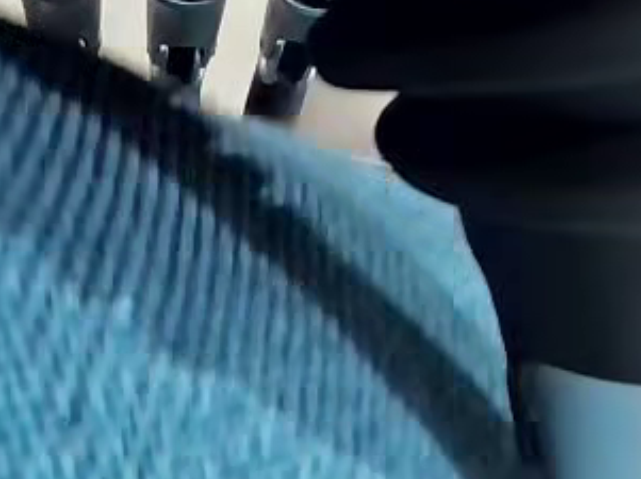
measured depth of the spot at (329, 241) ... 105 mm
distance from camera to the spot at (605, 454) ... 86 mm
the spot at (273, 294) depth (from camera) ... 93 mm
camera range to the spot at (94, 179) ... 83 mm
